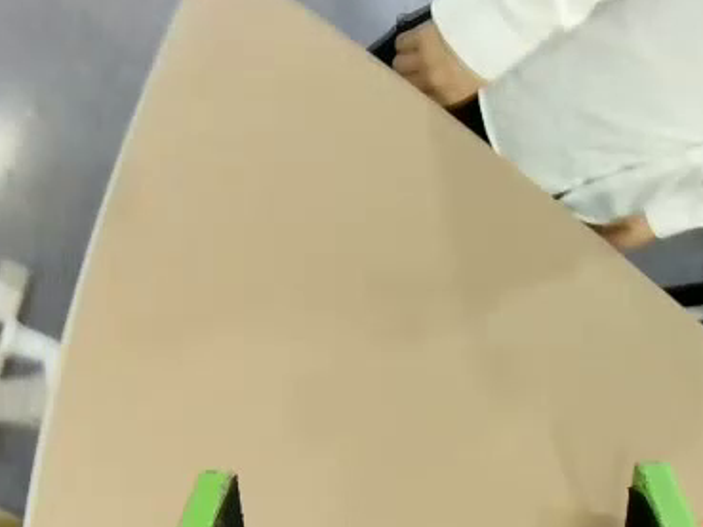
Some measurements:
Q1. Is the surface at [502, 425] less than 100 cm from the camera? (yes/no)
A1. Yes

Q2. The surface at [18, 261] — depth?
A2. ~111.1 cm

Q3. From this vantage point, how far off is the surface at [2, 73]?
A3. ~113.9 cm

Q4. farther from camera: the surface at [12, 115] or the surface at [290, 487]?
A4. The surface at [12, 115]

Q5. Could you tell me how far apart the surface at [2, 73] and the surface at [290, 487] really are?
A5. ~105.6 cm

